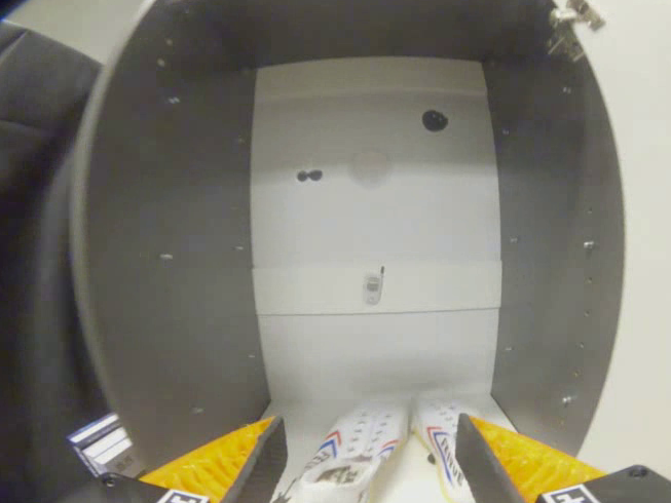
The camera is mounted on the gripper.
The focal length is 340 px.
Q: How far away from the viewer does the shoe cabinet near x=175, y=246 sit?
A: The shoe cabinet near x=175, y=246 sits about 26.9 centimeters away.
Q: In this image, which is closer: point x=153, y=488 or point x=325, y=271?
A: Going with point x=153, y=488.
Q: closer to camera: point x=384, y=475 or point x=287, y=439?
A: point x=384, y=475
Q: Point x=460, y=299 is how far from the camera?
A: Roughly 40.5 centimeters.
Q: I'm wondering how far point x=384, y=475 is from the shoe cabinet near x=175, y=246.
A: Approximately 32.4 centimeters.
